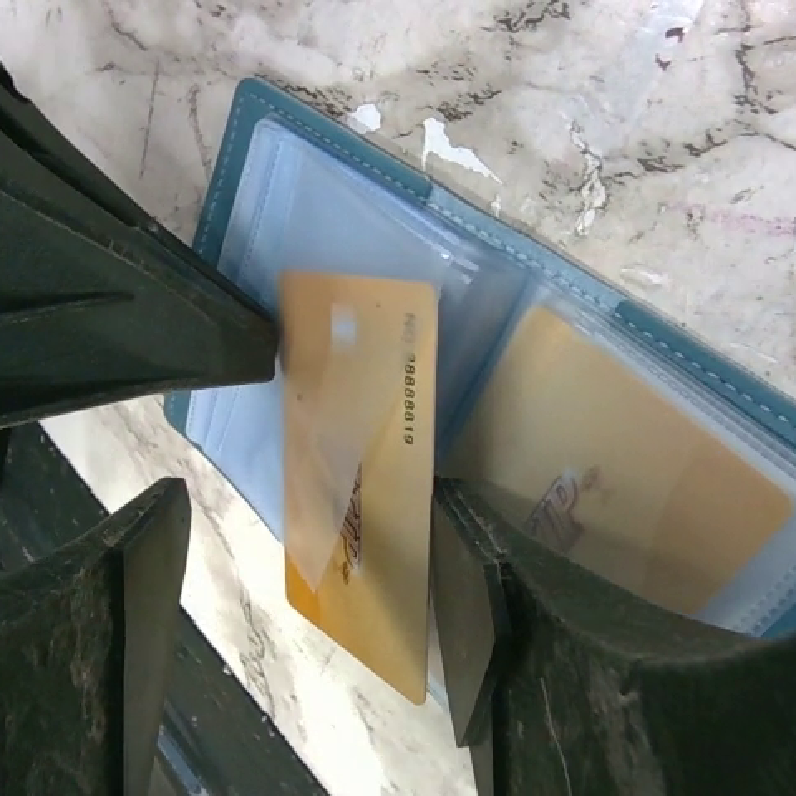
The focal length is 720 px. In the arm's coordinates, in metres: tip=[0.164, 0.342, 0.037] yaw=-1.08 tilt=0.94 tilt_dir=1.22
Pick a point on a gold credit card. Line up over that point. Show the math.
Gold credit card: at (364, 481)
Spot straight below the gripper: (342, 479)
Error right in the image ≈ 0.006 m
Error up in the image ≈ 0.001 m
Image right, in the arm's axes = (cos(yaw), sin(yaw)) = (cos(-1.08), sin(-1.08)) = (0.471, -0.882)
Image up, in the arm's axes = (-sin(yaw), cos(yaw)) = (0.882, 0.471)
Move = error right * image right + error up * image up = 0.006 * (0.471, -0.882) + 0.001 * (0.882, 0.471) = (0.004, -0.005) m
Target = tip + move = (0.164, 0.342) + (0.004, -0.005) = (0.168, 0.337) m
Distance to move = sqrt(0.004^2 + (-0.005)^2) = 0.006 m
Lined up already (within 0.02 m)? 0.006 < 0.02, so yes
